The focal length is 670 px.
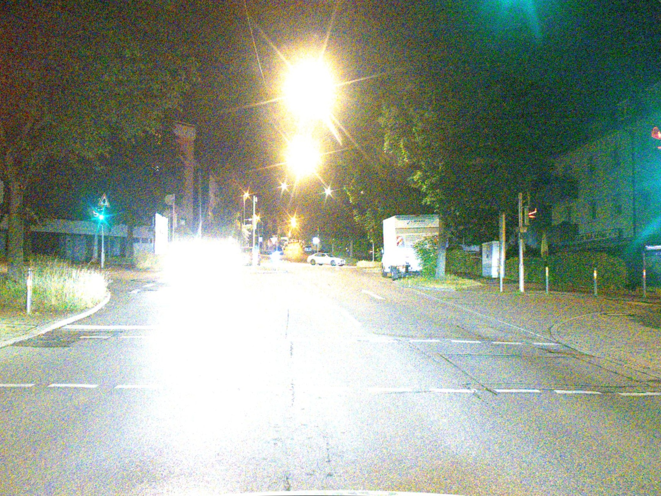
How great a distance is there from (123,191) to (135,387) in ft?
140

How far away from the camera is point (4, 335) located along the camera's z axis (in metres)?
10.7

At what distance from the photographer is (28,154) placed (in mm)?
19263

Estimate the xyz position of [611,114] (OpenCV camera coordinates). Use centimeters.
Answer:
(1862, -846, 4478)

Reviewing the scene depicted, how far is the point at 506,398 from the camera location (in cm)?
711

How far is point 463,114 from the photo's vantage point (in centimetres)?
2538

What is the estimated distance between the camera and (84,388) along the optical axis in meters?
7.07

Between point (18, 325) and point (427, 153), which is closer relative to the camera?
point (18, 325)

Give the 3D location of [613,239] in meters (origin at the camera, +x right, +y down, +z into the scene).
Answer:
(16.57, -0.47, 39.59)

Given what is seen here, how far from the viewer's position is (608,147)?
132 feet

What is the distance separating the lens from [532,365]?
919 cm

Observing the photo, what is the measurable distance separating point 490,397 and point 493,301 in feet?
42.7

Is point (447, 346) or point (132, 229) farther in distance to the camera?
point (132, 229)

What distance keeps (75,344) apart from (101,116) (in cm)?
1203

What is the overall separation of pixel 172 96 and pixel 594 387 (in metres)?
15.4

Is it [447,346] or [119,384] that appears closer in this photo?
[119,384]

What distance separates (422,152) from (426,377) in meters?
20.0

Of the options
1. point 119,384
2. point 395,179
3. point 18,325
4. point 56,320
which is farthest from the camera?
point 395,179

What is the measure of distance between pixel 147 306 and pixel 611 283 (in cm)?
1963

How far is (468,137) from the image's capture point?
84.0 feet

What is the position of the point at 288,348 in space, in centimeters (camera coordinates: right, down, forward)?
(-65, 148, 1034)

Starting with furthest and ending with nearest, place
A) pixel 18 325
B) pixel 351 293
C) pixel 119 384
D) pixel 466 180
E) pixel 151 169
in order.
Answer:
1. pixel 151 169
2. pixel 466 180
3. pixel 351 293
4. pixel 18 325
5. pixel 119 384

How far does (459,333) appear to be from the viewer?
12.6 meters
